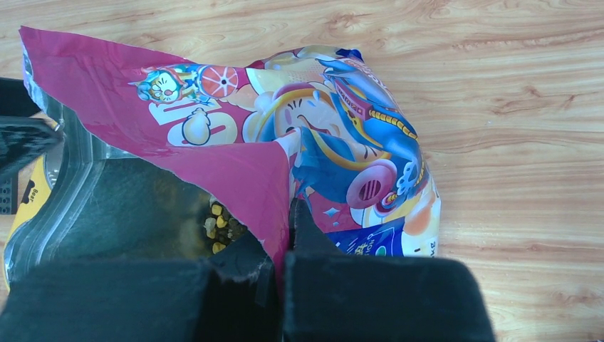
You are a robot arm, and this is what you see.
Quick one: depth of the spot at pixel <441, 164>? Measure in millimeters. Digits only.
377
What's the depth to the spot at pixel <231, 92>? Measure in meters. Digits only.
0.164
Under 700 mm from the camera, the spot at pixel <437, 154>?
Yep
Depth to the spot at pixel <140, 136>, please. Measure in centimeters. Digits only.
14.3
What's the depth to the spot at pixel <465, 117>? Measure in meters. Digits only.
0.372
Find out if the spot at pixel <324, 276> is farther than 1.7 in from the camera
Nope
